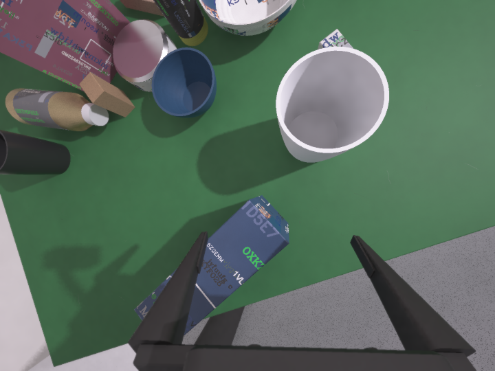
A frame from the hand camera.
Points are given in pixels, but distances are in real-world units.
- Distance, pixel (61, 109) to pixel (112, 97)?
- 7.2 cm
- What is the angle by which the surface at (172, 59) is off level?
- 80 degrees
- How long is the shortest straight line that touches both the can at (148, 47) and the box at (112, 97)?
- 2.2 cm
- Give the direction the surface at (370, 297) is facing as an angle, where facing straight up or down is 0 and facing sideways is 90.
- 90 degrees
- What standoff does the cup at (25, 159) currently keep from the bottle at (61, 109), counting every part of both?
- 1.9 cm
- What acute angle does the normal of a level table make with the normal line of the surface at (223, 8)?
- 36 degrees
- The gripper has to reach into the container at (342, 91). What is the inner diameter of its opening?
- 7.3 cm
